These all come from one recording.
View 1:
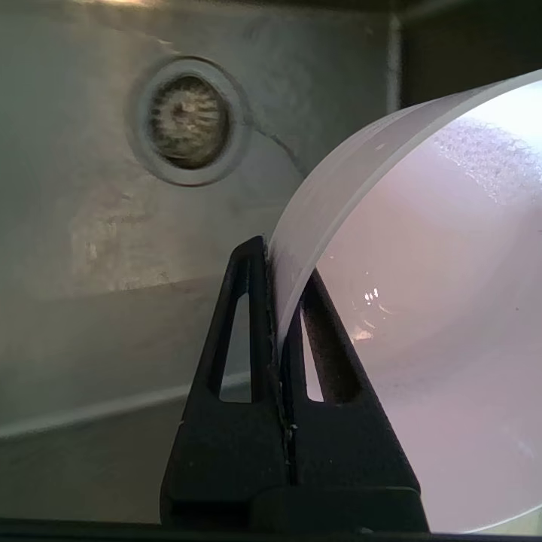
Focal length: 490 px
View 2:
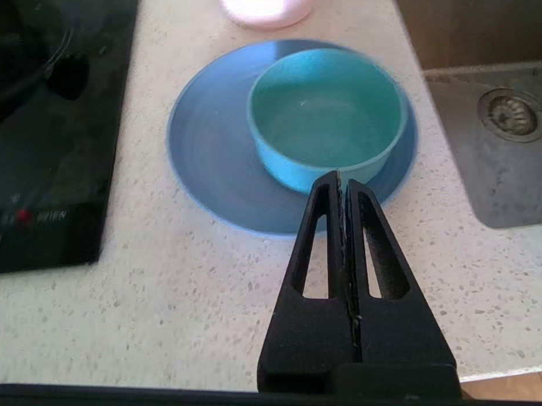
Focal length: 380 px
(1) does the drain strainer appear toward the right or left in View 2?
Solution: Right.
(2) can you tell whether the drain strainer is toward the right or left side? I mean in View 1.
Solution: Left.
